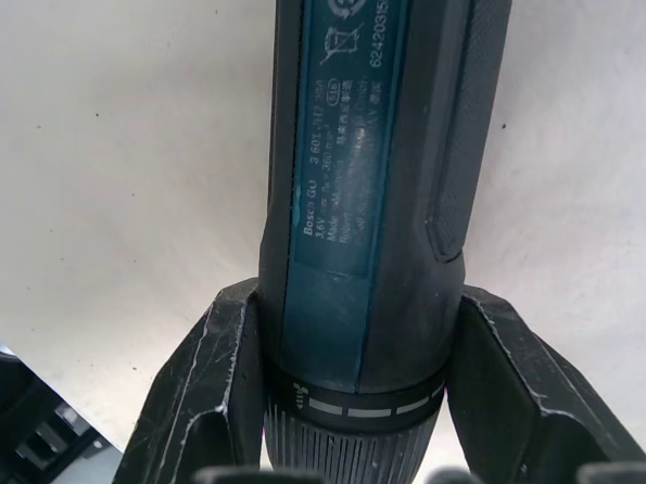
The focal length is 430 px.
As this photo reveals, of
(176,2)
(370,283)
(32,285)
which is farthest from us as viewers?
(32,285)

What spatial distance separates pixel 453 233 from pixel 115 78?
0.079m

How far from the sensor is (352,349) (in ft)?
0.227

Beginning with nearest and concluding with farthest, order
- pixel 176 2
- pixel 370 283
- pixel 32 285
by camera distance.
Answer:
pixel 370 283 → pixel 176 2 → pixel 32 285

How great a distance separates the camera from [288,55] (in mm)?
61

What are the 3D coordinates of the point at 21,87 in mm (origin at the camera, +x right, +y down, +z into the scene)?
(-68, -35, 95)

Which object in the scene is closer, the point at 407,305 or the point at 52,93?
the point at 407,305

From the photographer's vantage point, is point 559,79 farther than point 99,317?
No

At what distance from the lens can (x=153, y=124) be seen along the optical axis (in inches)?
3.76

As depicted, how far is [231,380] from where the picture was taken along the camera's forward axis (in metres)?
0.063

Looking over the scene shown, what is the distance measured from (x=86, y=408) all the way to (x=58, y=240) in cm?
5.5

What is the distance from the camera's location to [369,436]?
2.98 inches

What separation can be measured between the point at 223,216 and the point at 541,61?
0.246ft

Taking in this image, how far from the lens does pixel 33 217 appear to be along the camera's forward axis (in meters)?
0.107

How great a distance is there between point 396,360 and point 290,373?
0.75 inches

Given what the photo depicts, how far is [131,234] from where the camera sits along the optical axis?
0.349 feet

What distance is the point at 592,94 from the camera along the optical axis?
0.275 ft

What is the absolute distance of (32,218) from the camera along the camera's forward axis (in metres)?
0.107

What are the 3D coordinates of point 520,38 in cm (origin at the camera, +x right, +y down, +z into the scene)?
(3.8, -3.9, 8.2)

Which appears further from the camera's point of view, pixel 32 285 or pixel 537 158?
pixel 32 285

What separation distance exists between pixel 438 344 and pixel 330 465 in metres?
0.030

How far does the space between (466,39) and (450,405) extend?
0.235 feet

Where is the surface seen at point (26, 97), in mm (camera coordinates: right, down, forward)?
(-67, -33, 96)
